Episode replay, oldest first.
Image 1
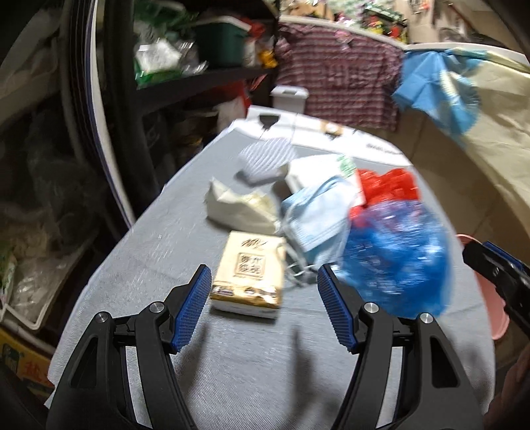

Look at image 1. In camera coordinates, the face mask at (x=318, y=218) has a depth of 183 mm.
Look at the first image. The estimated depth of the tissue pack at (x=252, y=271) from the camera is 158 mm.
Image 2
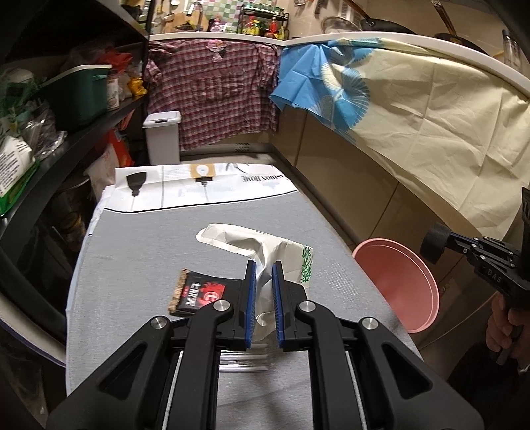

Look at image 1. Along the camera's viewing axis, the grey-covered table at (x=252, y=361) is 124 mm out.
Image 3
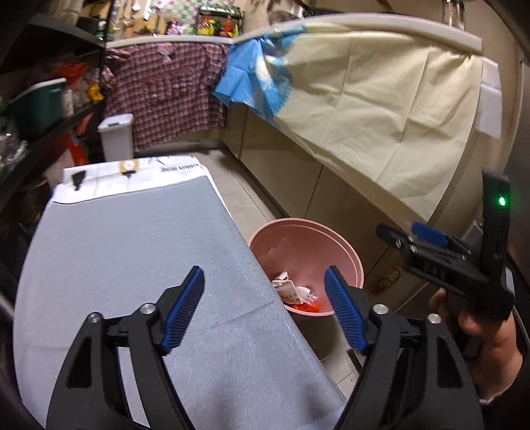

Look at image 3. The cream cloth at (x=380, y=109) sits 335 mm from the camera.
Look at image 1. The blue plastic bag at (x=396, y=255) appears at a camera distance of 147 mm.
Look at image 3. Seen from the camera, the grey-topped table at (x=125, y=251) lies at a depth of 279 mm.
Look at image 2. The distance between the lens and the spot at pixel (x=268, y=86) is 1036 mm.
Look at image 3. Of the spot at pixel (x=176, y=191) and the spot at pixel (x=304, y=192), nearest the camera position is the spot at pixel (x=176, y=191).
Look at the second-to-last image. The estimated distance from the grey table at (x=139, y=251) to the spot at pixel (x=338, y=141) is 775 mm.
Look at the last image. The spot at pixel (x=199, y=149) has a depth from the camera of 1380 mm.
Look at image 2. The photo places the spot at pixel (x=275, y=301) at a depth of 88 mm.
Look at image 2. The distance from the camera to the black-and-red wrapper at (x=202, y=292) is 245 mm.
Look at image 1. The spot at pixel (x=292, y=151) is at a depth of 302 mm.
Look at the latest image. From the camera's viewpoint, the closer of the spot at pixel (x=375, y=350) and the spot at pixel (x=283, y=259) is the spot at pixel (x=375, y=350).
